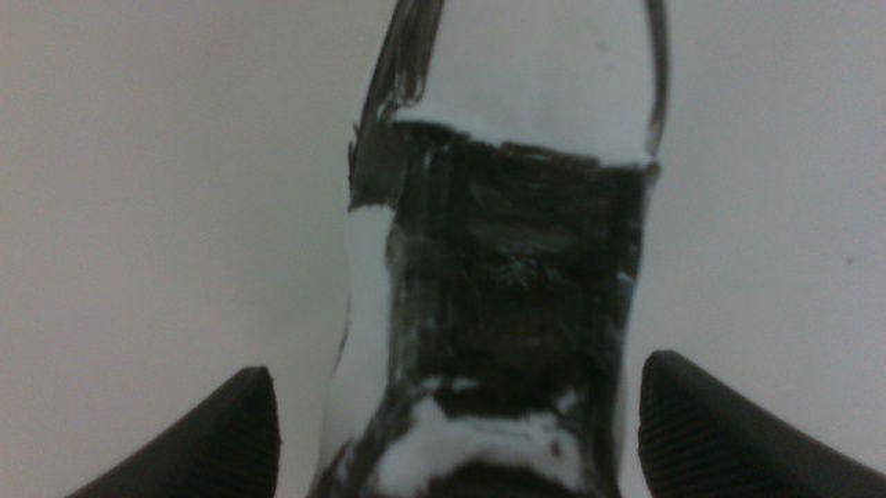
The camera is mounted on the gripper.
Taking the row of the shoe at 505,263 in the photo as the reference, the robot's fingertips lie below it.
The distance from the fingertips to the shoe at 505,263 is 1.8 inches.
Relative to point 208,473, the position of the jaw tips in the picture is higher.
